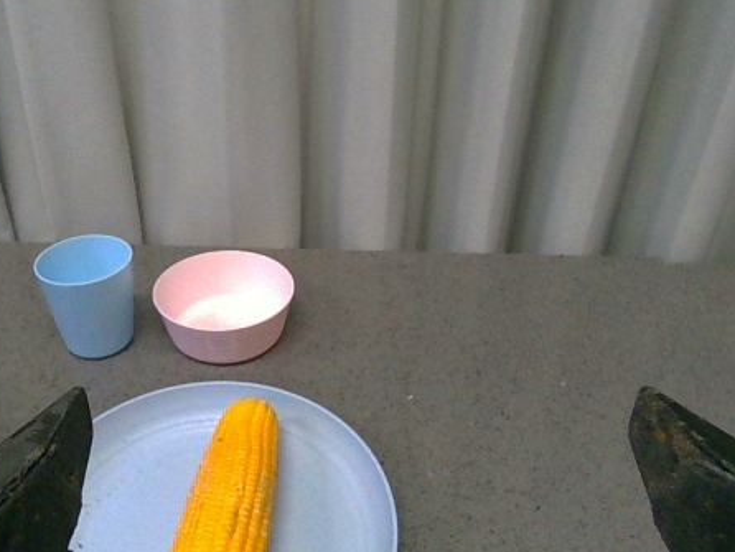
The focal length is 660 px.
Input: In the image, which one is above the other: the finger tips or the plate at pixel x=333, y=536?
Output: the finger tips
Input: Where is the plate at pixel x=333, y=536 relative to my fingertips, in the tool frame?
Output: 16 millimetres right, then 269 millimetres down, then 178 millimetres forward
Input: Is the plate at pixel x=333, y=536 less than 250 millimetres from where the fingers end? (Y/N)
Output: N
